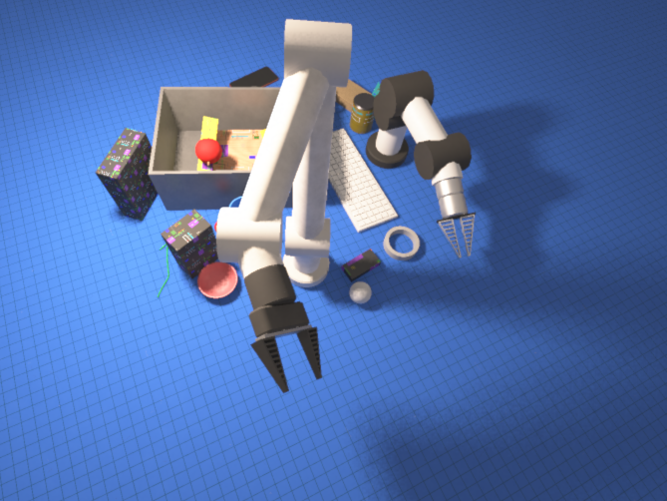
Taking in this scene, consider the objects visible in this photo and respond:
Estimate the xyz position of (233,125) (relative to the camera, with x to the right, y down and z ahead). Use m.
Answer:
(-0.311, -0.391, 1.332)

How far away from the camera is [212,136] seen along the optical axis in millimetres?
1176

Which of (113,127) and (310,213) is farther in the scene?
(113,127)

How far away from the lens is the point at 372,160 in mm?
1327

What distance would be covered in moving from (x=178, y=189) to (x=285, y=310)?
1.977 feet

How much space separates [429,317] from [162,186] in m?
0.776

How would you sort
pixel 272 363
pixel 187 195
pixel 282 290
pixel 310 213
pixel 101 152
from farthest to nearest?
pixel 101 152 → pixel 187 195 → pixel 310 213 → pixel 282 290 → pixel 272 363

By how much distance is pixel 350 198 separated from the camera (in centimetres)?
126.0

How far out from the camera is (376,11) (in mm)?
1685

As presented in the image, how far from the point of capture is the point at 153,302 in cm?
108.3

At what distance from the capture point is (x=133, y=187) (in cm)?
108.9

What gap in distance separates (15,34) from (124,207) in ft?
2.960

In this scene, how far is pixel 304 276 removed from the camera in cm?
111.2

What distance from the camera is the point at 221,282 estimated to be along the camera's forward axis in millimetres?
1118

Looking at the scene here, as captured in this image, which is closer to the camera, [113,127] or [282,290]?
[282,290]

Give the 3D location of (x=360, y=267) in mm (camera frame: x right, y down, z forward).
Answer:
(73, 47, 1151)

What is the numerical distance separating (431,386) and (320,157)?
621 mm
